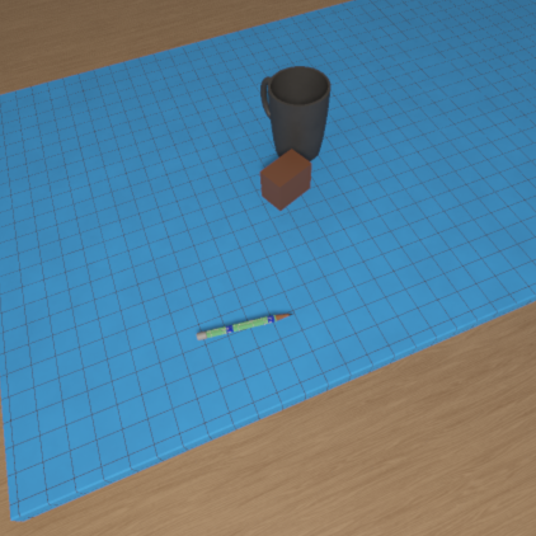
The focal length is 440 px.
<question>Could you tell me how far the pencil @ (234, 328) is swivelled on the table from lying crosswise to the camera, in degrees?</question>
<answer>14</answer>
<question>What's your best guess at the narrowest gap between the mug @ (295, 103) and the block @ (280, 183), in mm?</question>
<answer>16</answer>
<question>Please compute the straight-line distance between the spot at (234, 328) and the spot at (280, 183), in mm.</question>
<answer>204</answer>
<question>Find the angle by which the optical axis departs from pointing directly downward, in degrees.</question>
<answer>31</answer>
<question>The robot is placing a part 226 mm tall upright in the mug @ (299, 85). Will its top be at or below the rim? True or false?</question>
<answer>False.</answer>
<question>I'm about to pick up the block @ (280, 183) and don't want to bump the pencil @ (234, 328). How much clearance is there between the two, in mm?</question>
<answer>164</answer>
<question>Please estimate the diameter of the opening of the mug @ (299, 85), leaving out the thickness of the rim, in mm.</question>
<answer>79</answer>
